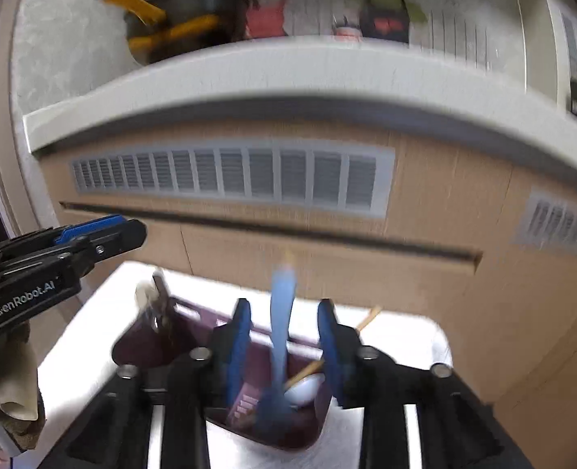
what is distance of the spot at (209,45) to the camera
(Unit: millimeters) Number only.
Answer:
410
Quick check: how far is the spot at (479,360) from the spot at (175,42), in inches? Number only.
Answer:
36.0
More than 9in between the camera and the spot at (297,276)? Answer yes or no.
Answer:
yes
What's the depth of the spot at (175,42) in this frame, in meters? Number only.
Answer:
0.367
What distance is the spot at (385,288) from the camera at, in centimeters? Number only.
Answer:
32.4
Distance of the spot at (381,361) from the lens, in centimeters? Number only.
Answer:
7.8
